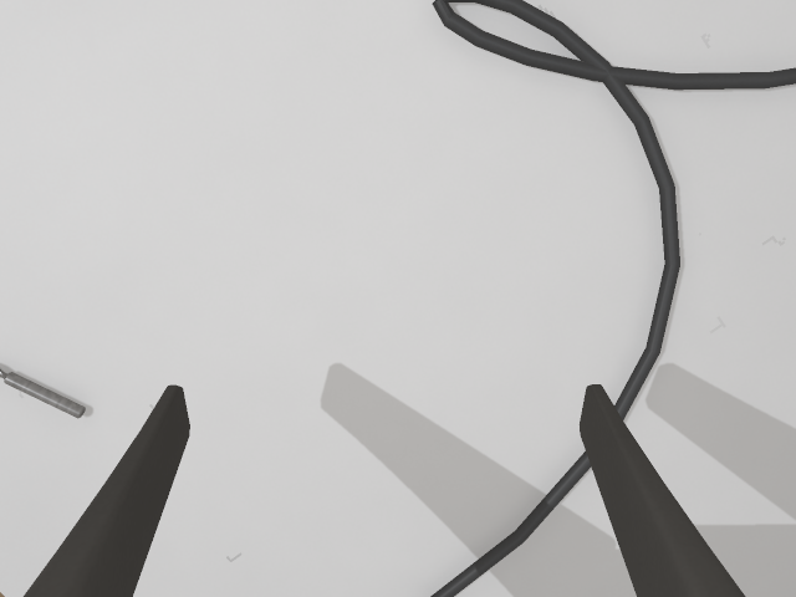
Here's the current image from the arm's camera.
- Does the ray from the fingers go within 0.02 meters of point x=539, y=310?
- no
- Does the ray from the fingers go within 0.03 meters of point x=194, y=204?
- no
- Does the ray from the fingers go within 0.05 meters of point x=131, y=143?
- no
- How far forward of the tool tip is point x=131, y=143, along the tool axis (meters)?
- Something like 0.057 meters.
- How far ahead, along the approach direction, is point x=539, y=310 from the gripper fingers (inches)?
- Around 1.6 inches to go.
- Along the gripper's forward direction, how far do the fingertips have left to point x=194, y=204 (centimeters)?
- It's 5.1 centimeters.
